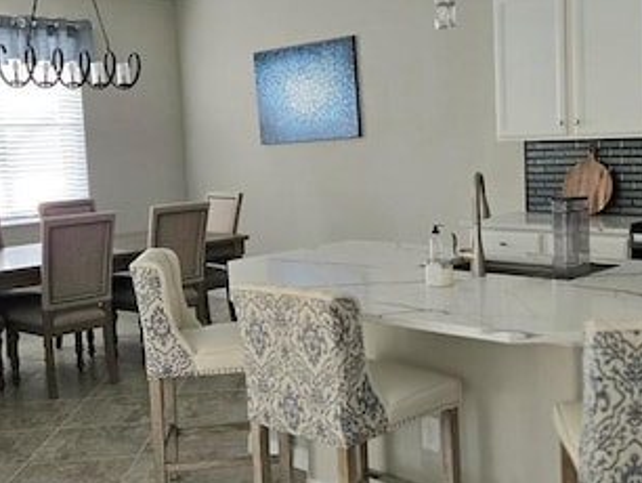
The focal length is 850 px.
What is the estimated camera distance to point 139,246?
18.4 ft

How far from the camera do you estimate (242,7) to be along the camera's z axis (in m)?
6.94

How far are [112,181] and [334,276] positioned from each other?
465cm

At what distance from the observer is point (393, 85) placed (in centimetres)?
585

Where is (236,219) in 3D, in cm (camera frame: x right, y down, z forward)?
(-60, -16, 615)

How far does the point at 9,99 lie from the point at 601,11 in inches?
177

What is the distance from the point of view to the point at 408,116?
5.81 m

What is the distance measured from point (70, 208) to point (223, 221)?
1.14 meters

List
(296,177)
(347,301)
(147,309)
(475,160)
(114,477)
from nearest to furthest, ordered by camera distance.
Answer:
(347,301) < (147,309) < (114,477) < (475,160) < (296,177)

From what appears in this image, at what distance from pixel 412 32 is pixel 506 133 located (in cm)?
124

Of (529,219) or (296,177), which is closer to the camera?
(529,219)

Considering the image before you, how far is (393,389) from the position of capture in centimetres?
247

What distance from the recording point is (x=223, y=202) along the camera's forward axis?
628cm

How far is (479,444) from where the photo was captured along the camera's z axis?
8.84ft

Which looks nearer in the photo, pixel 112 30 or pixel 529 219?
pixel 529 219

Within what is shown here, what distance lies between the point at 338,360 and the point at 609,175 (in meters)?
2.99

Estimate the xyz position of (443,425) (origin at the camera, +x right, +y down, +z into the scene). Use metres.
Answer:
(0.38, 0.56, 2.60)

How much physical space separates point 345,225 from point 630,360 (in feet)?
15.5

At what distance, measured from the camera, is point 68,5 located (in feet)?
22.5

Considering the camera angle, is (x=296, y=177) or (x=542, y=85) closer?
(x=542, y=85)

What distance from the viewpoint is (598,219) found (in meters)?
4.48

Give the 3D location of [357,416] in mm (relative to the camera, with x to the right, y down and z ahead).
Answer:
(103, 469, 2307)

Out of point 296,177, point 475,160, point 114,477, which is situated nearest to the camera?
point 114,477
